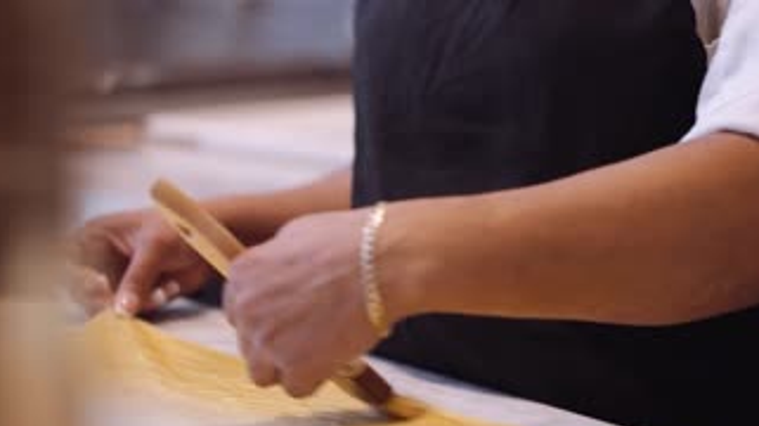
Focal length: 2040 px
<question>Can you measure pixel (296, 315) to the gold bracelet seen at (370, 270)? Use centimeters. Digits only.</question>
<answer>4.4</answer>
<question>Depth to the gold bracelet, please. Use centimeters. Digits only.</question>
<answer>100.9</answer>
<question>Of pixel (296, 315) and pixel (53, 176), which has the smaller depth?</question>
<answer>pixel (53, 176)</answer>
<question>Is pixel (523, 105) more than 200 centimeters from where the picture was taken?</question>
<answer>no</answer>
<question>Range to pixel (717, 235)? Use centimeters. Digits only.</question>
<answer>100.2</answer>
